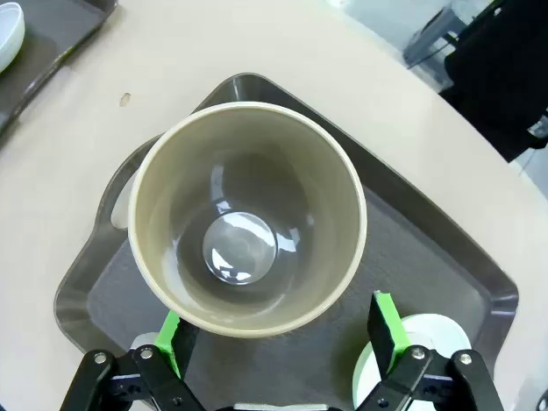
1. How far back from the lens is the point at (147,46)? I need it in metres.
0.303 meters
2. What's the spatial distance between the point at (277,68) and the point at (147,46)? I need it in metres.
0.146 meters
3. The point at (97,138) from the point at (213,17), distance? I need it in metres.
0.189 meters
4. Going by depth from the camera, is the point at (411,102) the nearer one relative to the point at (104,103)?
No
